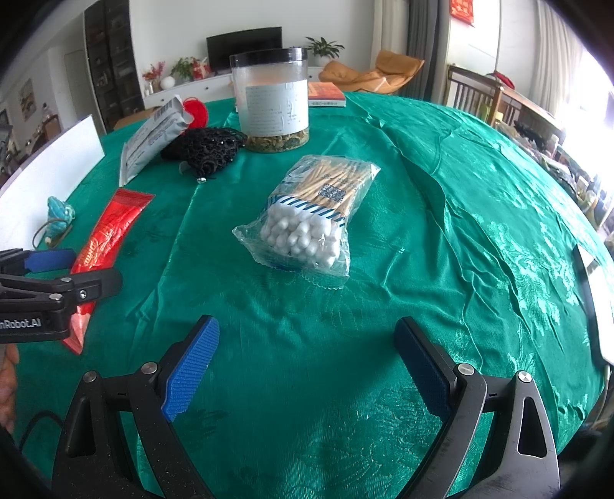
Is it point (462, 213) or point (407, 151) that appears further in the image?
point (407, 151)

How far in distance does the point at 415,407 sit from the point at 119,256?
225 mm

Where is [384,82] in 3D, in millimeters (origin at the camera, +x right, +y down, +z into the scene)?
(602, -1270, 1371)

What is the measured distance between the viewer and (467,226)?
0.545 feet

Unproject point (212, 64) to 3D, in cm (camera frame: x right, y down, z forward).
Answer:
(-103.2, -214.5, 193.5)

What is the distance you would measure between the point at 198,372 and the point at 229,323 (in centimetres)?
3.8

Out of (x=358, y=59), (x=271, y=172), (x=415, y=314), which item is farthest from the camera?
(x=358, y=59)

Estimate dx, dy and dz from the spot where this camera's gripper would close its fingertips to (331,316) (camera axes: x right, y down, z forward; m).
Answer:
(0.014, -0.004, -0.007)

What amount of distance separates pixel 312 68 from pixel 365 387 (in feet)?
9.364

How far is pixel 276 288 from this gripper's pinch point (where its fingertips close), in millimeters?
24

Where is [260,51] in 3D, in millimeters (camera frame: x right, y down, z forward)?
(-40, -190, 163)

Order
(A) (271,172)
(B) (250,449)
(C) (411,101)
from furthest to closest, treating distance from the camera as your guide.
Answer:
(C) (411,101), (A) (271,172), (B) (250,449)

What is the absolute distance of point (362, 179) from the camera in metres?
0.170

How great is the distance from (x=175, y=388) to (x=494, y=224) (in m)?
0.257

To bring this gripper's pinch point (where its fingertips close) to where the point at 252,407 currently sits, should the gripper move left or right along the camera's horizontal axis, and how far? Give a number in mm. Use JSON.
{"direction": "left", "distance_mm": 24}

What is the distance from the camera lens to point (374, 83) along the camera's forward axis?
1374 millimetres

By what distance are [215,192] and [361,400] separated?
193 millimetres

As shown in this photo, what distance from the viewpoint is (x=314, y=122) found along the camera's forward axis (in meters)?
0.312

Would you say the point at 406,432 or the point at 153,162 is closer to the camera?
the point at 406,432

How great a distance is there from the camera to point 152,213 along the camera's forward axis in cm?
18.6

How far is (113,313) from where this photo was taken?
12.0cm

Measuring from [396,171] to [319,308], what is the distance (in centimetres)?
17.0

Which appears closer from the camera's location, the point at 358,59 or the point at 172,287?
the point at 172,287

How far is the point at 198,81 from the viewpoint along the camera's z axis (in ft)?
6.546

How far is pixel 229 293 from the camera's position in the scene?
0.132 meters

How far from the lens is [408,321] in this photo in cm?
10.0

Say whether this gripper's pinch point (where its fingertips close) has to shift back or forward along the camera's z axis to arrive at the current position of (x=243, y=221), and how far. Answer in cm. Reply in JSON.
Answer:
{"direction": "forward", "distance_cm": 4.4}
